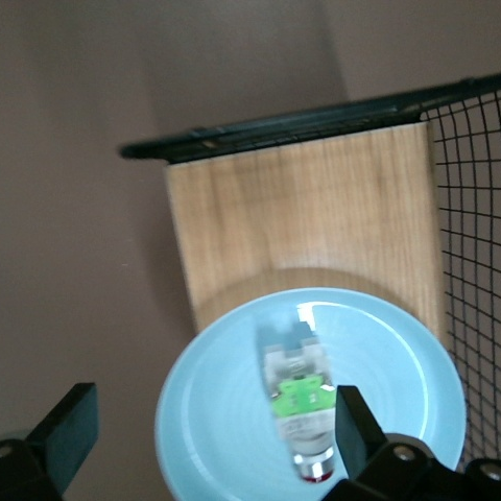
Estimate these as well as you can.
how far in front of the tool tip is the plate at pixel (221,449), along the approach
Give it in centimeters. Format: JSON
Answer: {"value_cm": 8.8}
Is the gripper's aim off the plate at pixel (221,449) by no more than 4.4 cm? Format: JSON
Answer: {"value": false}
